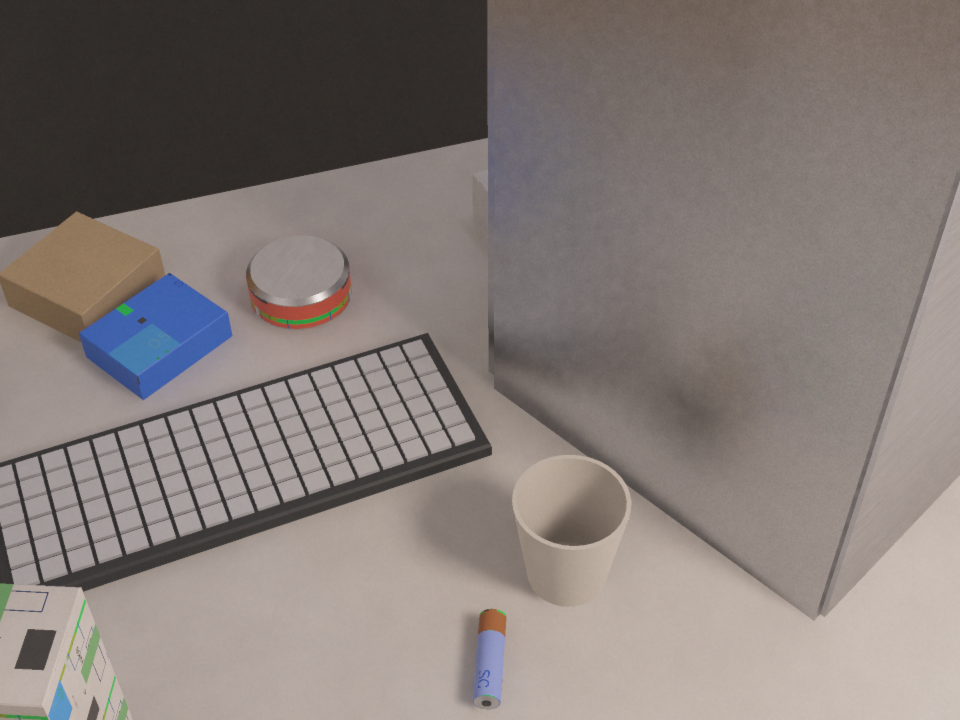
is pixel 653,96 nearer to camera compared to the cup near 570,517
Reply YES or NO.
Answer:
YES
Judge whether the box near 79,274 lies more than 200 cm away from the camera. Reply YES or NO.
Answer:
NO
What depth would a depth sensor at the camera report for the keyboard near 232,466?
Answer:
98.8 cm
Now find how far the keyboard near 232,466 is from the box near 79,274.
Answer:
23.6 cm
Depth reading at pixel 242,429?
Answer:
101.3 cm
Taking depth into account, what's the distance between the cup near 570,517 and the can near 299,282?
Answer:
31.3 cm
Please identify which of the can near 299,282 and pixel 142,203 is nearest the camera.
Answer:
The can near 299,282
